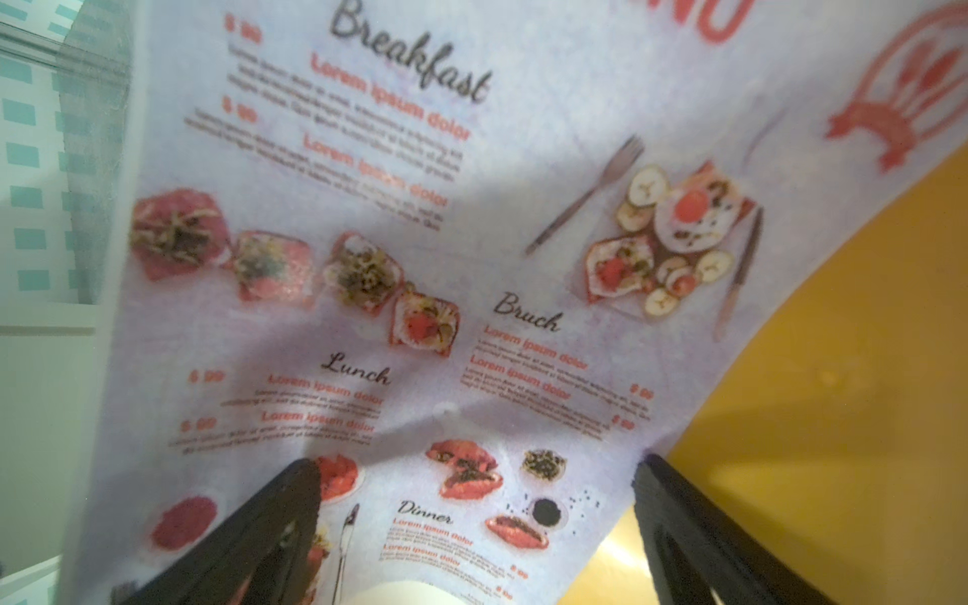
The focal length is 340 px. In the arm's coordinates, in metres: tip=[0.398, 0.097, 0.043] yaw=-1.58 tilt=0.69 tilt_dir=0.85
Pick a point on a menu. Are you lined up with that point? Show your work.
Menu: pixel (472, 223)
Going straight down, the gripper lands at: (501, 464)
Offset right in the picture ≈ 0.005 m, after correcting for the viewing angle (in raw pixels, the point is left of the landing spot)
Offset up in the picture ≈ 0.067 m
Picture right, in the arm's axes = (cos(yaw), sin(yaw)) = (cos(-1.58), sin(-1.58)) = (-0.009, -1.000)
Picture up, in the arm's axes = (-sin(yaw), cos(yaw)) = (1.000, -0.009)
Move = offset right · picture right + offset up · picture up = 0.005 · (-0.009, -1.000) + 0.067 · (1.000, -0.009) = (0.067, -0.006) m
Goal = tip + move = (0.398, 0.097) + (0.067, -0.006) = (0.465, 0.091) m
Distance to move = √(0.067² + (-0.006)²) = 0.067 m
Lined up (within 0.02 m)? 0.067 ≥ 0.02, so no
